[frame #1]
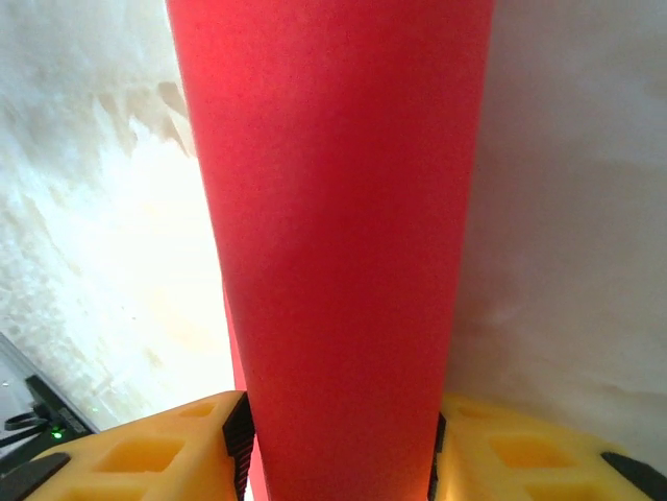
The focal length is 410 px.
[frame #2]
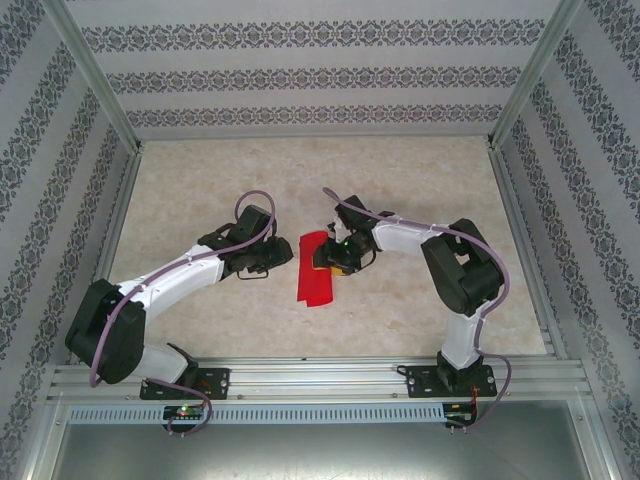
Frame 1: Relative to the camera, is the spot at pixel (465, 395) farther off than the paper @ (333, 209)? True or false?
True.
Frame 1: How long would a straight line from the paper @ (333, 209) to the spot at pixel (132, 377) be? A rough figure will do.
Approx. 23 cm.
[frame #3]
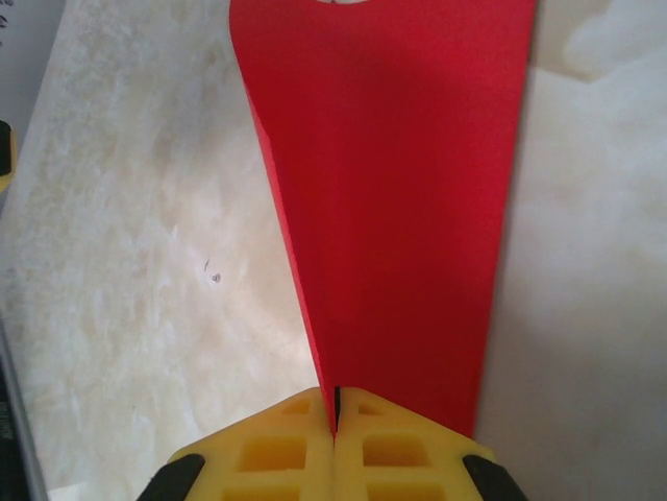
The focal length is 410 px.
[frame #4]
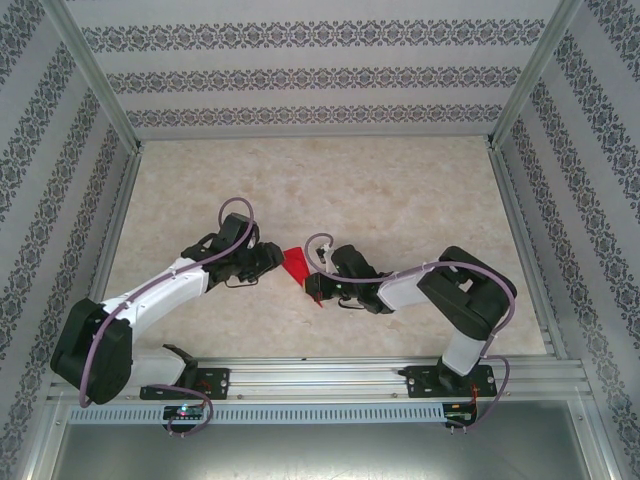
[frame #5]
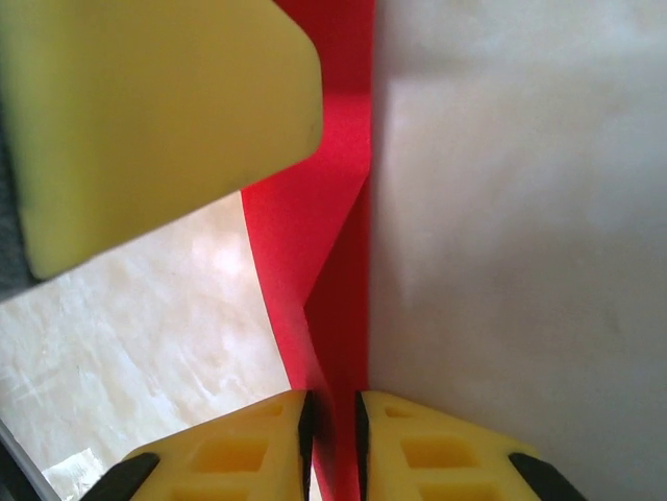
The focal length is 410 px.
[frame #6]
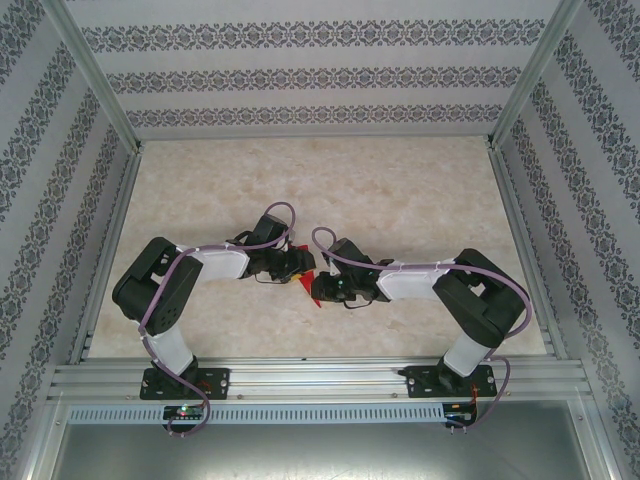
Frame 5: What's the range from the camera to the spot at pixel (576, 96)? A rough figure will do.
Approx. 6 cm.
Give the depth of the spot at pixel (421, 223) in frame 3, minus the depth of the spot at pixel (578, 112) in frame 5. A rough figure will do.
4 cm.
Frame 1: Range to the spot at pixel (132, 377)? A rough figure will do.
Approx. 23 cm.
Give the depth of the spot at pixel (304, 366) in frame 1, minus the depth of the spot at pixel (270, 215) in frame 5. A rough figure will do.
-3 cm.
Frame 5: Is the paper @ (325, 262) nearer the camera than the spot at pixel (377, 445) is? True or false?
False.
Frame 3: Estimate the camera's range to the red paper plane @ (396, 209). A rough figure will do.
Approx. 11 cm.
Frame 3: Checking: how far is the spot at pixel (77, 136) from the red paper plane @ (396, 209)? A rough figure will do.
Approx. 32 cm.
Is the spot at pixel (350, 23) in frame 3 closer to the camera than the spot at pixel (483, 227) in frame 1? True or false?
False.
